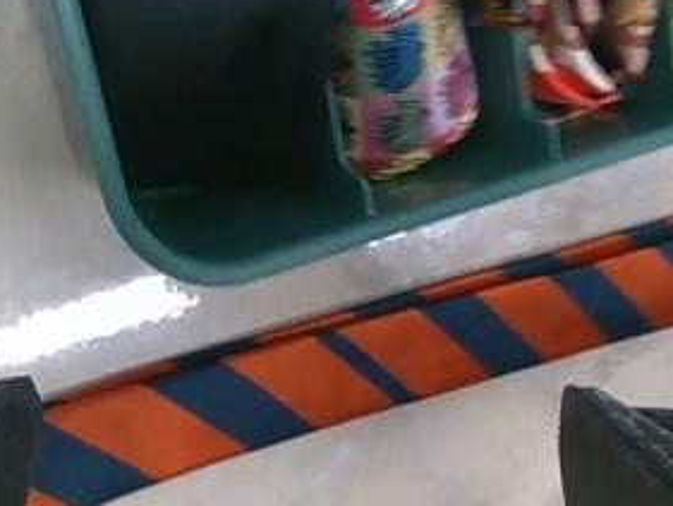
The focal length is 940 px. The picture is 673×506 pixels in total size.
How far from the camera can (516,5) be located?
24.5 cm

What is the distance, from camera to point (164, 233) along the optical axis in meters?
0.222

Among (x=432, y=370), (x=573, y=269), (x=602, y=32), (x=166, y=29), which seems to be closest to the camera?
(x=166, y=29)

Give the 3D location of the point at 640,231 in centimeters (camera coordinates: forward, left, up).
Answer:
(37.9, -12.4, 0.9)

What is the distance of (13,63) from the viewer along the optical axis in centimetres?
26.5

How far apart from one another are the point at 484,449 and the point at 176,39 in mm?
216

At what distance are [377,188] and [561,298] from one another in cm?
13.3

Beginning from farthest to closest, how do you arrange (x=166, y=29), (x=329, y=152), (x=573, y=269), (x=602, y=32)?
(x=573, y=269)
(x=602, y=32)
(x=329, y=152)
(x=166, y=29)

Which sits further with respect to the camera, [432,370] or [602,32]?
[432,370]

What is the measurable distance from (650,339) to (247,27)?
248 millimetres

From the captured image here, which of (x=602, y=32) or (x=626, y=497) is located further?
(x=602, y=32)

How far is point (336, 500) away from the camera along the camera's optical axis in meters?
0.339

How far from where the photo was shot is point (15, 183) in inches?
10.68

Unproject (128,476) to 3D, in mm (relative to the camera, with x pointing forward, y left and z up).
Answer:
(290, 64, -69)

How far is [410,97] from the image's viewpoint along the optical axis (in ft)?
0.801

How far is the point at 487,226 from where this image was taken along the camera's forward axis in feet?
1.140

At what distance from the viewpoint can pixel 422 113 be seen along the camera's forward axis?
25.1 centimetres

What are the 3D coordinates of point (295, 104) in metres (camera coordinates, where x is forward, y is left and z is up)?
(0.239, 0.010, 0.038)

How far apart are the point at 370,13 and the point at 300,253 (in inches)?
2.37

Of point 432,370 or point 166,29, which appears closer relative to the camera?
point 166,29

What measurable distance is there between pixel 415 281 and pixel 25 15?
0.158 m

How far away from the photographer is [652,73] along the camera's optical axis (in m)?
0.288

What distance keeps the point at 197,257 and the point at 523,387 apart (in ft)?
0.640
